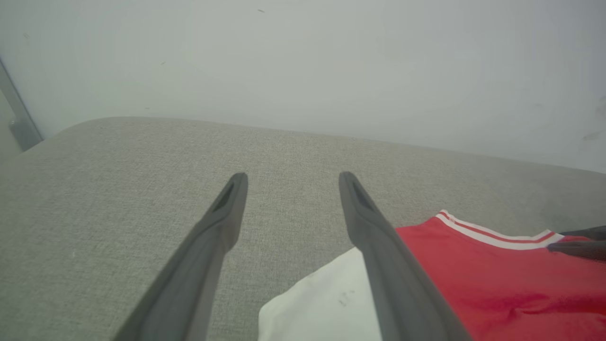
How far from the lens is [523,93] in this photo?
496mm

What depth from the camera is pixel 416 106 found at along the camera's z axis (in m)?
0.52

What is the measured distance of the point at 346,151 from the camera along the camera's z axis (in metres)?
0.35

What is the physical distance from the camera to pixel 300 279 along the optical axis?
177 millimetres

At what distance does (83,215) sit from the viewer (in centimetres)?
20.4

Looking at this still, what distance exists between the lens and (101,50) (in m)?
0.47

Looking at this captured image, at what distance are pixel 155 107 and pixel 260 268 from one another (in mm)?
518

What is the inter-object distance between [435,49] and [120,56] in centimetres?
64.9

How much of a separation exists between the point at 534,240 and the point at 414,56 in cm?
37.8

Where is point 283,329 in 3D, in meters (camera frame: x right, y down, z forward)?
(-0.011, 0.110, 0.150)

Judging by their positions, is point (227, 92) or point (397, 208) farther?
point (227, 92)

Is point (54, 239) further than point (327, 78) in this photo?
No

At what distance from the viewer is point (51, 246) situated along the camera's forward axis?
0.18 meters

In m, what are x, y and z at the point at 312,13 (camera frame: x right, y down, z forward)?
(0.022, -0.279, 0.425)

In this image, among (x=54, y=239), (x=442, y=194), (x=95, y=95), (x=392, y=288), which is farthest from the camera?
(x=95, y=95)

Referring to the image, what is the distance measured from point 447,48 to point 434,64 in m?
0.04

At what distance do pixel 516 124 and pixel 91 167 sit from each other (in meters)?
0.82

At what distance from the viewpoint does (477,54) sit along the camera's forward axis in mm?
455

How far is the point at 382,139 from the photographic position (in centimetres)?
56.8

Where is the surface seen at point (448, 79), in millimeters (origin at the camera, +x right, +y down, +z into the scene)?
(315, -179, 486)

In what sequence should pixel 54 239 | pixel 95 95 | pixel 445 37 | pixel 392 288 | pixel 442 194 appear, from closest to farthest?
1. pixel 392 288
2. pixel 54 239
3. pixel 442 194
4. pixel 445 37
5. pixel 95 95

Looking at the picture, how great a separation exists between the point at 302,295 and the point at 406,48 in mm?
481

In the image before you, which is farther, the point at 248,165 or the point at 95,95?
the point at 95,95
